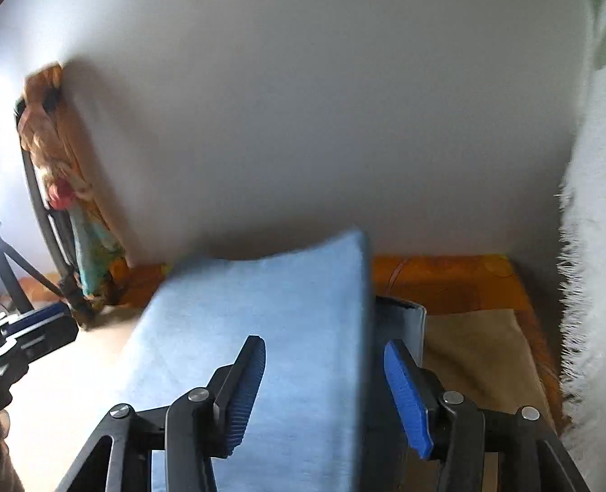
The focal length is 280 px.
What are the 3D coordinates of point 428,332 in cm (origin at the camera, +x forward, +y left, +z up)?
(22.6, -11.2, -7.7)

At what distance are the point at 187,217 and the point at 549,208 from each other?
0.389 metres

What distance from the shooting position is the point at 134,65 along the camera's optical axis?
178 mm

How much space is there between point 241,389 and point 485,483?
0.653 ft

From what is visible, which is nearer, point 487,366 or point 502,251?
point 487,366

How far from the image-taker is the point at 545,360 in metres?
0.173

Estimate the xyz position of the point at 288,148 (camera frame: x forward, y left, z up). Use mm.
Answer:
(226, 13, 81)

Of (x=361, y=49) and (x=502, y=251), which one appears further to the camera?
(x=502, y=251)

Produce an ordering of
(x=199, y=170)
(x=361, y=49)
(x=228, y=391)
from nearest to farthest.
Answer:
1. (x=228, y=391)
2. (x=361, y=49)
3. (x=199, y=170)

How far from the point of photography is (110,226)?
0.954 feet

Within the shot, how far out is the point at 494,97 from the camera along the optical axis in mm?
164

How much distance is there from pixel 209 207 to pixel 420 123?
0.691 feet

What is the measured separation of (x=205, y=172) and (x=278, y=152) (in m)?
0.073

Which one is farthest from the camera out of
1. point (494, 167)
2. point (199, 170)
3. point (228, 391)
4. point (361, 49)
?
point (199, 170)

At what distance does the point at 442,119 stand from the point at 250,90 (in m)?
0.152

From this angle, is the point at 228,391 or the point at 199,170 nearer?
the point at 228,391

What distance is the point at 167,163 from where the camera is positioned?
0.800 feet

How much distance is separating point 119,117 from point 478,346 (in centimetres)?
40.1

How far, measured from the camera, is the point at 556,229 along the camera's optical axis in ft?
0.726

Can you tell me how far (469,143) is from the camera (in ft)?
0.642

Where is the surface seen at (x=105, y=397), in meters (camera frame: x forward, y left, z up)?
(0.211, 0.214, -0.152)

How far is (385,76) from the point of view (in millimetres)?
176

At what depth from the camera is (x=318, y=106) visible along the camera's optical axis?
20.0 cm
